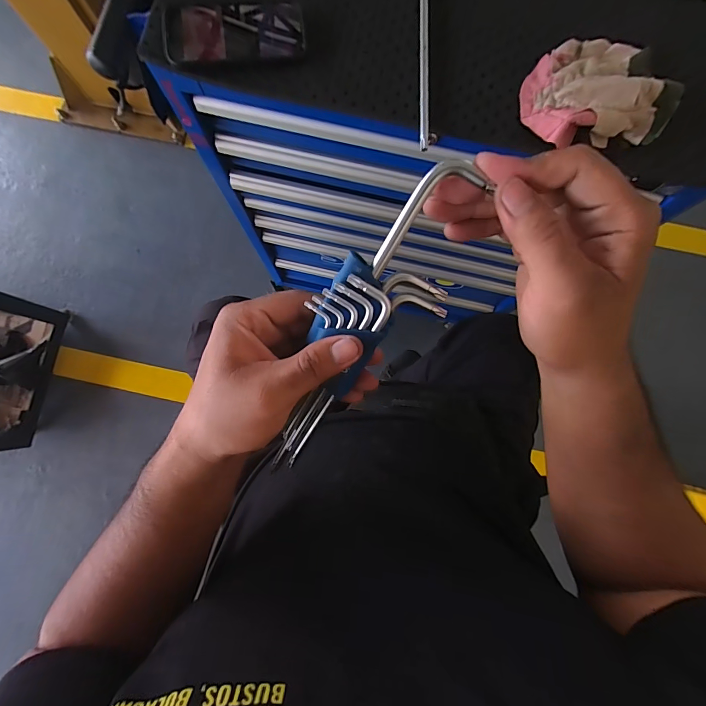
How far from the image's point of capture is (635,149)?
0.409m

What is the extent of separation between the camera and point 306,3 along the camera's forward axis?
444 millimetres

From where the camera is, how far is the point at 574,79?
41.1 cm

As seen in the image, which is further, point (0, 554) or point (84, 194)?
point (84, 194)

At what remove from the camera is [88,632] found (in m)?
0.260

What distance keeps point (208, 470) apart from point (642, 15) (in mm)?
683

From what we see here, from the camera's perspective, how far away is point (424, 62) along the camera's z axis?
42.8 cm

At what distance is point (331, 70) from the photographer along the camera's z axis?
43.0cm

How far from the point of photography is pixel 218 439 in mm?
222

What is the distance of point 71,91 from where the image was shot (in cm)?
154.5

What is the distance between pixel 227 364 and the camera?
8.51 inches

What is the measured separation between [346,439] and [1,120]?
224.6 cm

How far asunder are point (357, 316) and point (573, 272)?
111mm

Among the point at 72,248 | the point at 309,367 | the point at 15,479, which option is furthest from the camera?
the point at 72,248

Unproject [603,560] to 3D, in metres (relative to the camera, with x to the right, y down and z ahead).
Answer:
(0.185, 0.153, 0.277)

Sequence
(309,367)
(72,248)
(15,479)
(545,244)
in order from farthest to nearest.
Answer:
(72,248), (15,479), (309,367), (545,244)

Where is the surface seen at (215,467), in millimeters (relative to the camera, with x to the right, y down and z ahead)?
(-86, 72, 236)

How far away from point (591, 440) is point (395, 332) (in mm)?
1012

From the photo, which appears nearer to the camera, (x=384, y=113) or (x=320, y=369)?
(x=320, y=369)

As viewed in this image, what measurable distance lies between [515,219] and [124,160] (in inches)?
70.93

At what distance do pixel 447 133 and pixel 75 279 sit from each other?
1530 millimetres

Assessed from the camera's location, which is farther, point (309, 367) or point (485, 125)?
point (485, 125)

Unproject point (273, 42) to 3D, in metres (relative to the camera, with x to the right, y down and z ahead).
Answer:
(-0.090, -0.349, 0.423)
